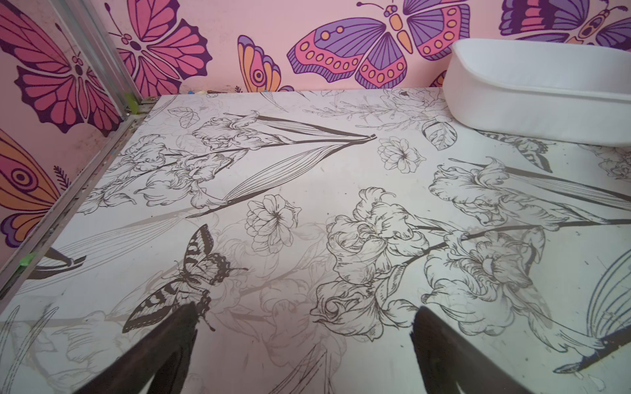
1. closer one? the spot at pixel (321, 322) / the spot at pixel (211, 257)
Closer: the spot at pixel (321, 322)
2. closer one? the spot at pixel (383, 362) / the spot at pixel (448, 345)
Closer: the spot at pixel (448, 345)
3. closer one? the spot at pixel (145, 117) / the spot at pixel (531, 231)
Closer: the spot at pixel (531, 231)
4. how far away is the spot at pixel (211, 257) from the spot at pixel (383, 362)
Round it.
About 15 cm, straight-line.
5. From the camera, how far is the spot at pixel (46, 361)? Round it.
It's about 15 cm away.
6. Give the 3D distance separating the spot at pixel (448, 345) and the spot at pixel (321, 322). Round it.
~10 cm
7. The spot at pixel (46, 361) from the spot at pixel (145, 117), distance? Round it.
I'd say 30 cm.
